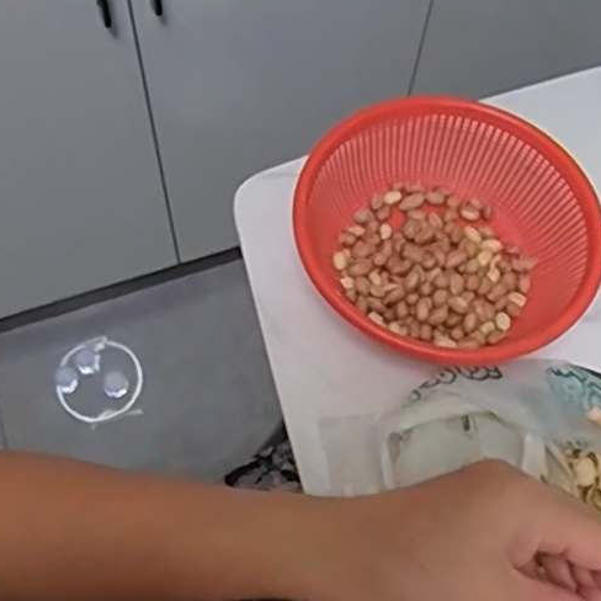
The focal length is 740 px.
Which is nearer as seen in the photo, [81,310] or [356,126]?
[356,126]

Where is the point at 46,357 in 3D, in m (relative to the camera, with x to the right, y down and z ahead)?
(-0.434, 0.098, 1.265)

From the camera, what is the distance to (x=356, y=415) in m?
0.43

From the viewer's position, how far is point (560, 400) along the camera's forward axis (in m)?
0.40

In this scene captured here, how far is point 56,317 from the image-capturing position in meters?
1.25

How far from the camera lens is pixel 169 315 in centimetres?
129.3

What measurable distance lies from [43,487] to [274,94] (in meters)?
0.78

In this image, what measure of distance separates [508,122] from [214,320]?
885 mm

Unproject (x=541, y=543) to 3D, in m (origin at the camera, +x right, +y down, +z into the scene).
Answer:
(0.091, 0.092, 0.282)

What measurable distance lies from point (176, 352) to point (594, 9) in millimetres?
855

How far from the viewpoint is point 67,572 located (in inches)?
11.93

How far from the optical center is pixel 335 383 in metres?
0.44

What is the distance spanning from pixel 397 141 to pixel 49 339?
923 millimetres

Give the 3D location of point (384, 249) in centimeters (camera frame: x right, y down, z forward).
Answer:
(5.4, -3.3, 47.2)

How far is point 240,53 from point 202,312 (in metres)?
0.50

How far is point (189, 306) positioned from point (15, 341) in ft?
0.97

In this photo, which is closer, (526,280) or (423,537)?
(423,537)

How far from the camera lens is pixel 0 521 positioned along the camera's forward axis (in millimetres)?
311

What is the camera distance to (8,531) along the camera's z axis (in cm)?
30.8

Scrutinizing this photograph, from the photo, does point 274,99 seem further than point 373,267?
Yes

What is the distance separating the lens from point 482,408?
38.4 centimetres

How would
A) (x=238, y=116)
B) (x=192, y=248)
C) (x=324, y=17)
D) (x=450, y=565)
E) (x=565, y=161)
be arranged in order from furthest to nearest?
(x=192, y=248) > (x=238, y=116) > (x=324, y=17) > (x=565, y=161) > (x=450, y=565)

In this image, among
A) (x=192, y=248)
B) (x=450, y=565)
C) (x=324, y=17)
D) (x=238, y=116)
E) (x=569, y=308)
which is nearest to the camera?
(x=450, y=565)
